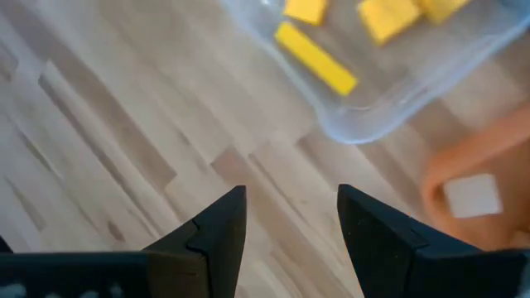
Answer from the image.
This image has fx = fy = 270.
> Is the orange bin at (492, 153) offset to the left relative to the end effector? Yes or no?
No.
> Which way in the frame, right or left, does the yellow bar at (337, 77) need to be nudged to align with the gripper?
Left.
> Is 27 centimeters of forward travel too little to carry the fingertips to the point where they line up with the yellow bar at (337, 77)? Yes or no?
No.
